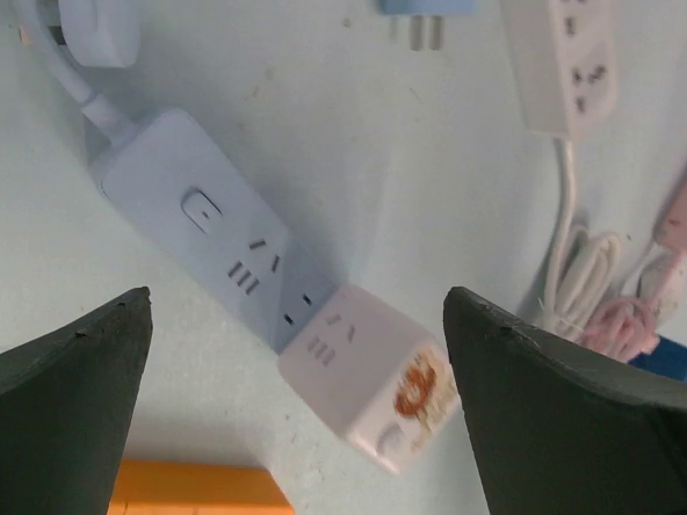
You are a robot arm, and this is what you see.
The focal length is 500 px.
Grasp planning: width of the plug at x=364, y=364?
7.5 centimeters

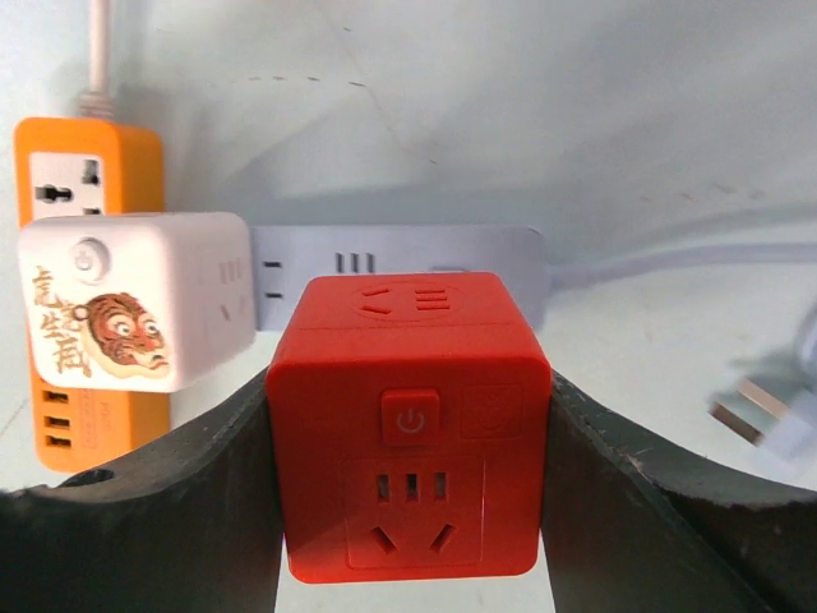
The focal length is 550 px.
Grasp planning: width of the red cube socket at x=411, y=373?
5.7 centimeters

